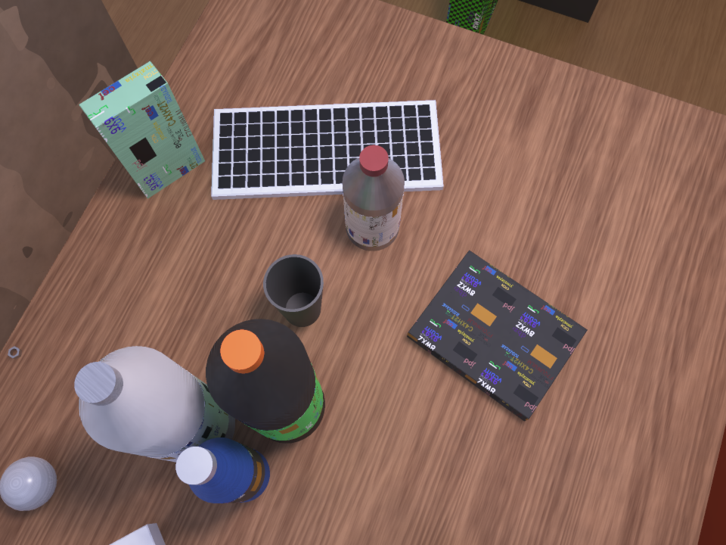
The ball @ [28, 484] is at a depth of 70.9 cm.
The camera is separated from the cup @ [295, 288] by 81.2 cm.
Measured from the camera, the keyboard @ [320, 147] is 87.8 cm away.
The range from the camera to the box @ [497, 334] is 78.8 cm.
